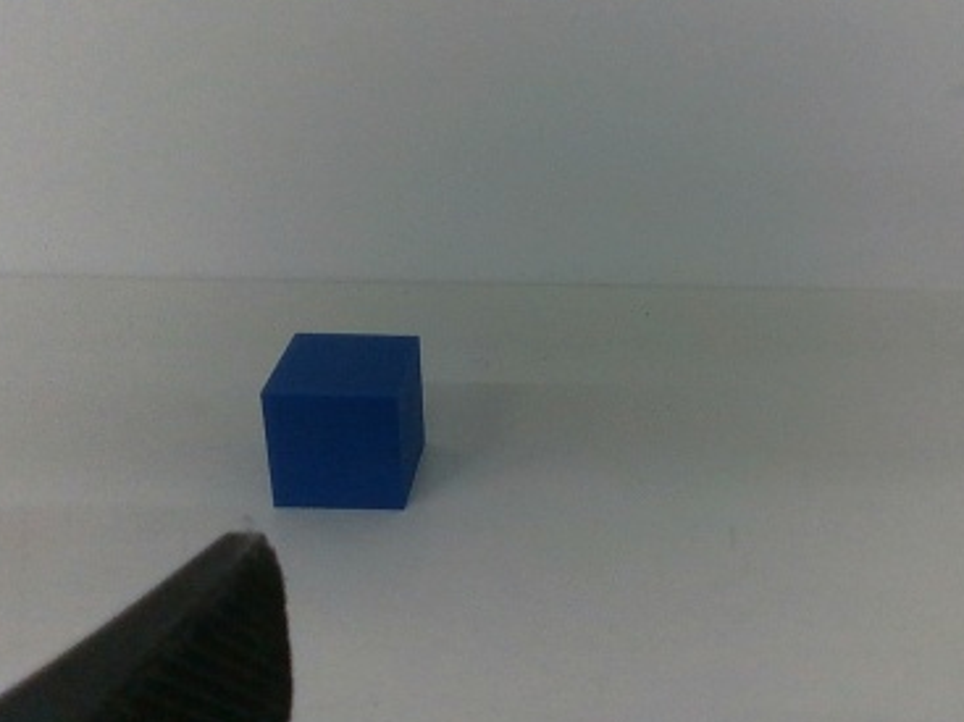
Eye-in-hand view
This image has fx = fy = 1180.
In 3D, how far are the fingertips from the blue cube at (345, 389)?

33.0 centimeters

